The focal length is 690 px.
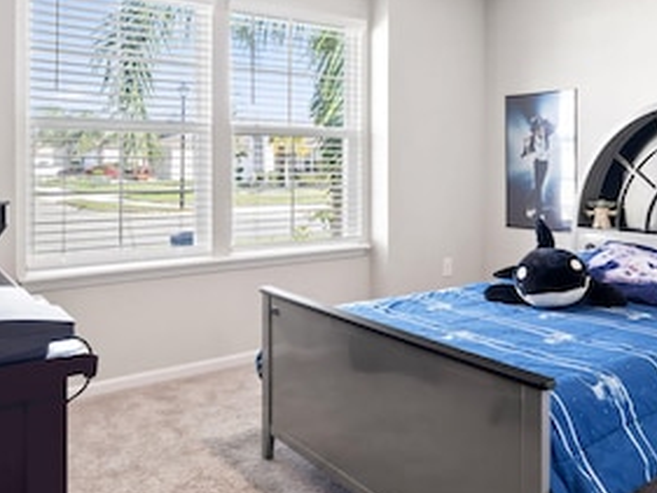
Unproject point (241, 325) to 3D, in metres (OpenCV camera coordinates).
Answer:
(-0.47, 0.44, 4.34)

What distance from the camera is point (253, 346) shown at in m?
4.41

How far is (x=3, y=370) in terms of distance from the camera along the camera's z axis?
0.99 metres

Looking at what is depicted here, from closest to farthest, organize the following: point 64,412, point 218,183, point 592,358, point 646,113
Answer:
1. point 64,412
2. point 592,358
3. point 646,113
4. point 218,183

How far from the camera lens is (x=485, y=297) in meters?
3.27

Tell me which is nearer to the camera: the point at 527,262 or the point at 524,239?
the point at 527,262

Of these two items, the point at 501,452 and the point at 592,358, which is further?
the point at 592,358

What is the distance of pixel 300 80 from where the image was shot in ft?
14.7

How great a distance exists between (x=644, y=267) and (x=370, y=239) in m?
2.07

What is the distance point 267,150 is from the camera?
4414 mm

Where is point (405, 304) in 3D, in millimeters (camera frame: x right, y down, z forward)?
(363, 253, 3175)

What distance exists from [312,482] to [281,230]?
1.98 m

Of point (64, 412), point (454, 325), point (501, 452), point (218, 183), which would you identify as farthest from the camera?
point (218, 183)

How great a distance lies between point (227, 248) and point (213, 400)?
35.9 inches

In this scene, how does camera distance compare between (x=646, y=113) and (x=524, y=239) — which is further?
(x=524, y=239)

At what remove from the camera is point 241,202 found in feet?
14.3

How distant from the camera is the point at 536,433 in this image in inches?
69.3

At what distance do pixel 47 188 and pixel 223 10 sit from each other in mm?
1363

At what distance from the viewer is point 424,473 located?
218 centimetres

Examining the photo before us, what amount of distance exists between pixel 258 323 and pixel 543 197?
201cm

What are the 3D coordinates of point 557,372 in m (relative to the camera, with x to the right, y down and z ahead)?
(0.72, 0.39, 2.14)

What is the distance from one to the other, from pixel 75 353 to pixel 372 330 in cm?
144

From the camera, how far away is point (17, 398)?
1.00 m
